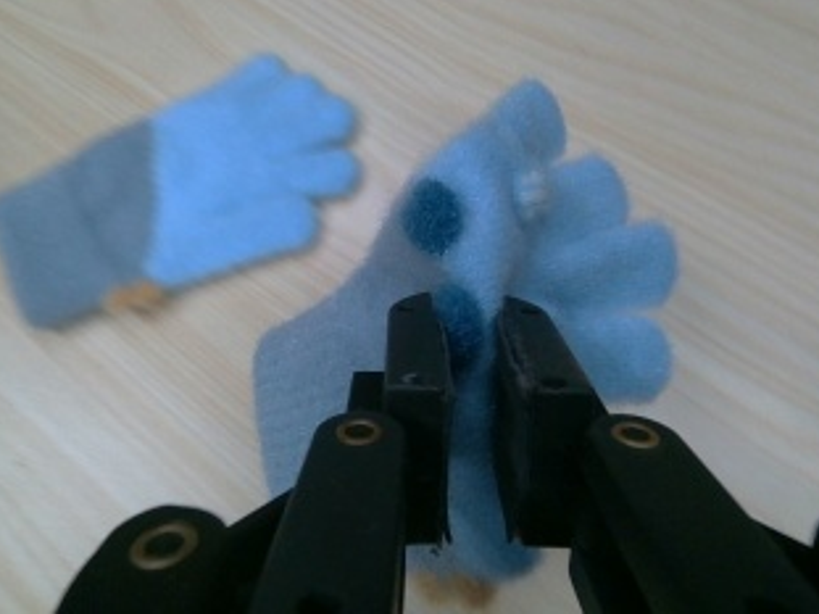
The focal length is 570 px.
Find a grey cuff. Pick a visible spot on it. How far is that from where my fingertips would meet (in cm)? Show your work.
Where the fingertips would meet: at (450, 331), depth ≈ 11.2 cm
Grey cuff: at (69, 220), depth ≈ 20.1 cm
Ahead = object depth − fingertip depth = 20.1 − 11.2 = 8.9 cm
Right of the fingertips ≈ -12.7 cm
Down from the fingertips ≈ -3.4 cm
Total distance = √(ahead² + right² + down²) = √(8.9² + (-12.7)² + (-3.4)²) = 15.9 cm
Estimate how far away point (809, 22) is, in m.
0.240
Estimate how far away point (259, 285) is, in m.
0.209
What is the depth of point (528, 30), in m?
0.243
